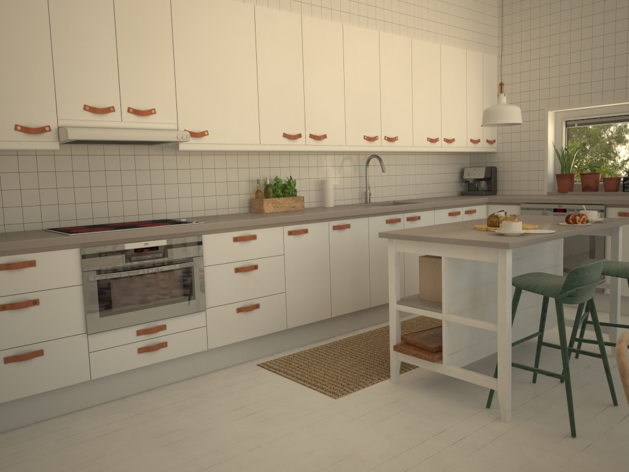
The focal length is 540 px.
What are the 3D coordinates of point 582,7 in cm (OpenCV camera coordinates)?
(238, -200, 484)

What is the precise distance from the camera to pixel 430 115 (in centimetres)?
486

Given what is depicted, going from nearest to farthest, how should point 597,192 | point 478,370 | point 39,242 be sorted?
point 39,242 < point 478,370 < point 597,192

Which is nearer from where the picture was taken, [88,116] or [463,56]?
[88,116]

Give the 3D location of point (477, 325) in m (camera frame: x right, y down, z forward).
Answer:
(0.79, 0.45, 2.64)

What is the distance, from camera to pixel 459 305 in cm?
287

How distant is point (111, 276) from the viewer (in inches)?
112

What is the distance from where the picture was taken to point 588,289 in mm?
2521

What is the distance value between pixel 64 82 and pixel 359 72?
222cm

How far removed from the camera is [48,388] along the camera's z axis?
270 cm

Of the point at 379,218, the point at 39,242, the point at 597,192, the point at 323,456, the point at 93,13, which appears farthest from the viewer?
the point at 597,192

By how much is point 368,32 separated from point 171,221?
7.27 ft

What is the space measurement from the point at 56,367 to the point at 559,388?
2632 millimetres

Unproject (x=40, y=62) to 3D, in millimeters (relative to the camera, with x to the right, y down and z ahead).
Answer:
(-1409, -871, 2798)

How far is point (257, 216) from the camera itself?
3606 mm

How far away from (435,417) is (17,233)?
7.86 ft

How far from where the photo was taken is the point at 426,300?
304cm

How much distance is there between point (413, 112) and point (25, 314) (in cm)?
338

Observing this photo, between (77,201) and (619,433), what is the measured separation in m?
3.11

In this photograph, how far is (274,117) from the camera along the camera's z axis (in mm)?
3764

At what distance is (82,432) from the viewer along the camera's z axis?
103 inches

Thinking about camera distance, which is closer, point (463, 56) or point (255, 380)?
point (255, 380)

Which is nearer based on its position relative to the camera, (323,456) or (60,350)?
(323,456)
